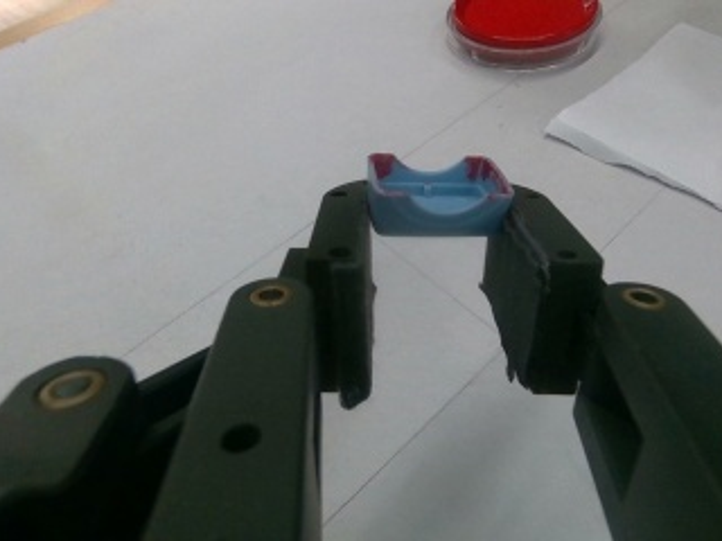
Q1. In this picture, how far from the camera is the surface at (502, 404)?
a: 29 cm
b: 14 cm
c: 4 cm
d: 7 cm
A1. b

Q2. what depth is the surface at (100, 134) at
a: 27 cm
b: 19 cm
c: 38 cm
d: 55 cm
A2. a

Q3. Compute the depth of the surface at (578, 460) in camera coordinates.
a: 1 cm
b: 6 cm
c: 3 cm
d: 13 cm
A3. d

Q4. please estimate depth for the surface at (646, 122)
a: 20 cm
b: 78 cm
c: 40 cm
A4. a

Q5. How far does the surface at (21, 262) sit from the surface at (463, 368)?
a: 19 cm
b: 28 cm
c: 13 cm
A5. a

Q6. depth of the surface at (95, 28)
a: 35 cm
b: 63 cm
c: 19 cm
A6. a

